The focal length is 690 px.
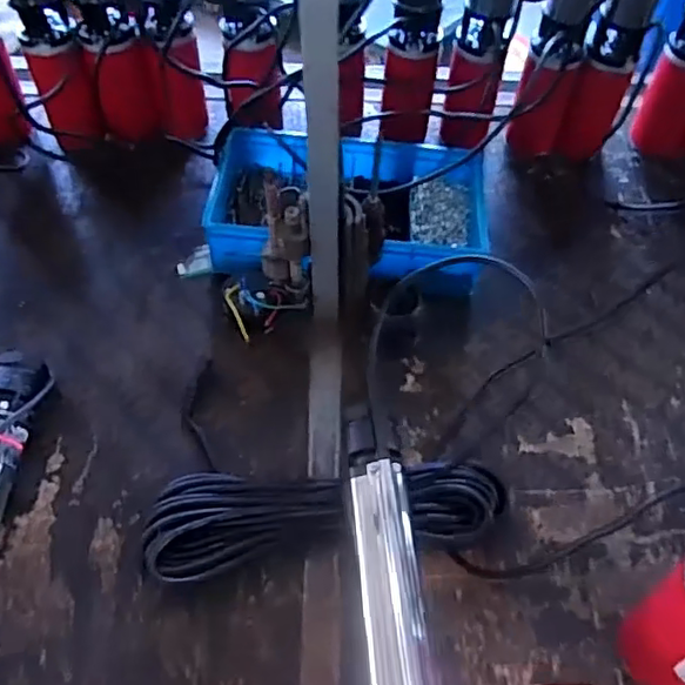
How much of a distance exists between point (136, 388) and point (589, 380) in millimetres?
530

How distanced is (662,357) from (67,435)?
2.316 feet

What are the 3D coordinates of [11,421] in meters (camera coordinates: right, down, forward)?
(-0.331, 0.078, 0.708)

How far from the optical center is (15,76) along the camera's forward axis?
99.1cm

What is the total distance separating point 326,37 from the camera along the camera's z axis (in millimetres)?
552

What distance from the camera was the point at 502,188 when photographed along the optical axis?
1040 millimetres

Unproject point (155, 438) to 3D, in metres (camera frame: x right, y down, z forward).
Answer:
(-0.202, 0.103, 0.762)

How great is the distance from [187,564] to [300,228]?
0.35m

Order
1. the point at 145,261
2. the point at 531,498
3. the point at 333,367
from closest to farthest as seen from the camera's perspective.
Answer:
the point at 531,498
the point at 333,367
the point at 145,261

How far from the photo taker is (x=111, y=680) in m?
0.63

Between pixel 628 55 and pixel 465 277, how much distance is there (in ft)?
1.24

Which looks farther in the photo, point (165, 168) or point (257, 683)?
point (165, 168)

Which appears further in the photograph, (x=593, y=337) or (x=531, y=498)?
(x=593, y=337)

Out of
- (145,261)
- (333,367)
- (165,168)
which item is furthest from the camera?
(165,168)

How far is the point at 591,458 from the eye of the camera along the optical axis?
77.0 cm

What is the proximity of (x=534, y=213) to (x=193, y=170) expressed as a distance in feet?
1.68

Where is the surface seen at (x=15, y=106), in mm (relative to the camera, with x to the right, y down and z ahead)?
(-478, -347, 1011)

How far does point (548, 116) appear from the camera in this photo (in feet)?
3.39

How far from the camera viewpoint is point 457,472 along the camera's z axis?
691mm

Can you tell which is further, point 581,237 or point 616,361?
point 581,237

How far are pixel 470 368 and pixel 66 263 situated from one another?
0.55m

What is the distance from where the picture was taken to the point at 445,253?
793mm

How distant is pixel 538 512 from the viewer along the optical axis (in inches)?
28.56
